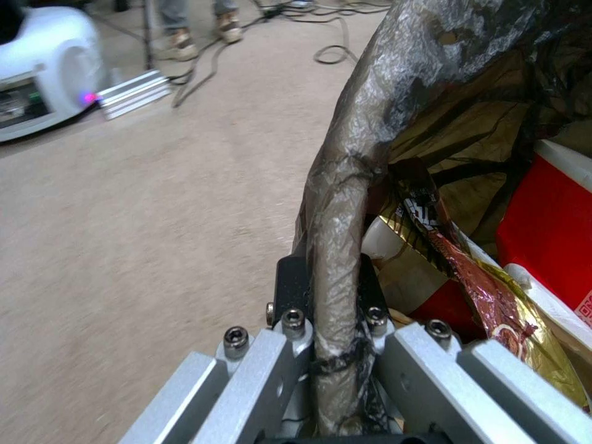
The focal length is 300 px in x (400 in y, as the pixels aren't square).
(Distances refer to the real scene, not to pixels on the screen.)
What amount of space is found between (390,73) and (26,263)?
0.614 m

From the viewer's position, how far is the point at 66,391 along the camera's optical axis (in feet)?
1.238

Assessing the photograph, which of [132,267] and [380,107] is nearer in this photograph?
[380,107]

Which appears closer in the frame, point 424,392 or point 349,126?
point 424,392

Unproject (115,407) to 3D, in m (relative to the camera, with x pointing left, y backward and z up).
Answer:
(0.226, -0.373, -0.172)

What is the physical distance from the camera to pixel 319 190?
109mm

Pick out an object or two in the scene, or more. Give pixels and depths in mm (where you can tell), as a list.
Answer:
- gold wrapper (486,278)
- black liner (345,185): 106 mm

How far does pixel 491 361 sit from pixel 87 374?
0.460m

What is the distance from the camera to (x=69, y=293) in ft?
1.477

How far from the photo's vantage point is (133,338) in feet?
1.356

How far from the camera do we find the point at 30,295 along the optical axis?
17.77 inches

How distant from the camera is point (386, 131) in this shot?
0.108 m

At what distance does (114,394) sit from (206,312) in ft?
0.440

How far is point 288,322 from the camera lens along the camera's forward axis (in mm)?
102

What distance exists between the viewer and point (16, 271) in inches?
18.82

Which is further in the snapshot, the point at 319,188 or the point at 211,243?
the point at 211,243

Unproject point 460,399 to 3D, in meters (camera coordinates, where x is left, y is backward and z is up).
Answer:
(-0.040, -0.072, -0.032)

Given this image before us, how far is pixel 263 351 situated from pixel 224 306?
1.230 feet
